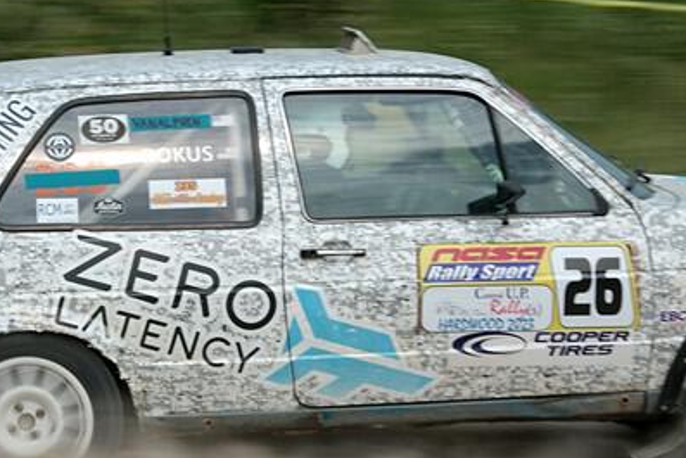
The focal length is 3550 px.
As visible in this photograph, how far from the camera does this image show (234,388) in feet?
43.3

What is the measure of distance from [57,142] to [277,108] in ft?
2.77

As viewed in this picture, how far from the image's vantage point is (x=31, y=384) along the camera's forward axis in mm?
13094

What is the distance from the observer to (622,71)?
78.5ft

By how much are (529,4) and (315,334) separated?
1145 centimetres

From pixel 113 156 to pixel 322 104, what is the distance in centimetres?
83

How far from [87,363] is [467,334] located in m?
1.43

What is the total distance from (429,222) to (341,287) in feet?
1.39

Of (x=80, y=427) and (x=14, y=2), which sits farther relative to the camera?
(x=14, y=2)

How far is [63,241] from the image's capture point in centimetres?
1304

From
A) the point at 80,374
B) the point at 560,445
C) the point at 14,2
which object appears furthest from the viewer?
the point at 14,2

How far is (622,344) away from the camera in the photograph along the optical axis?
13435 millimetres

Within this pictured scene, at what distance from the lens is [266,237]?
13.1m

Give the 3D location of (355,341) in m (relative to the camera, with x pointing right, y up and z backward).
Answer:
(0.05, -0.42, -13.22)

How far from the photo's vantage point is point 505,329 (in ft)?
43.6

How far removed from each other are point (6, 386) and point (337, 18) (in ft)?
37.7

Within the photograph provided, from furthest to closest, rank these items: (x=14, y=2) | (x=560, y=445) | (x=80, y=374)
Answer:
1. (x=14, y=2)
2. (x=560, y=445)
3. (x=80, y=374)

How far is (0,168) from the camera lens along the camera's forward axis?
13.1 meters

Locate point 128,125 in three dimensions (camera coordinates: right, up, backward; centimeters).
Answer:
(-80, 39, -1324)

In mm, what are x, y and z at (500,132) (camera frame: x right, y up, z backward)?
(598, 368, -13534)

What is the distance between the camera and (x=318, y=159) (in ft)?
43.7

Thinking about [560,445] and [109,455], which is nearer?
[109,455]
